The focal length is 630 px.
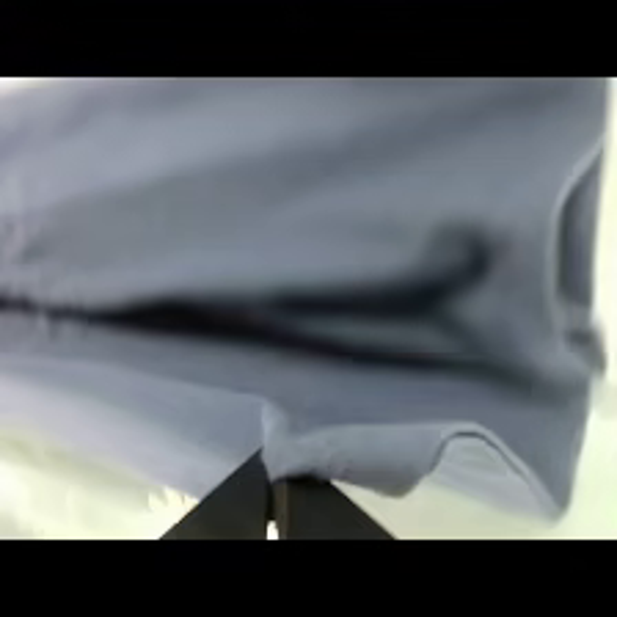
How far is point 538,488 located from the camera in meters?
0.26

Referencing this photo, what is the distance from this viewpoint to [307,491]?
0.517ft

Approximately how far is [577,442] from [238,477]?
14.9 cm

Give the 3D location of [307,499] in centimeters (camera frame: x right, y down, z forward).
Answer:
(0.9, 3.8, 15.2)

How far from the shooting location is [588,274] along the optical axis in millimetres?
225

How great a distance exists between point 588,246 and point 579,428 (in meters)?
0.07

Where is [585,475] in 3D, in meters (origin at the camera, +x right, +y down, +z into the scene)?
(0.123, 0.051, 0.245)

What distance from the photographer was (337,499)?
152 millimetres

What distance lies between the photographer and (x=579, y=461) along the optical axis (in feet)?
0.80

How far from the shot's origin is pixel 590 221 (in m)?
0.22

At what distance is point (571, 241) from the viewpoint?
0.740 ft

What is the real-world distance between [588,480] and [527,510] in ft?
0.09

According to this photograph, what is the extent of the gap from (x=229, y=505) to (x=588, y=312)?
0.16m

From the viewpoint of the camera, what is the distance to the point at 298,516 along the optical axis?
147 millimetres

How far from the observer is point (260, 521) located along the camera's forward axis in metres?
0.15

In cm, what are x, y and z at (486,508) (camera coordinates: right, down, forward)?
(9.3, 7.0, 26.8)
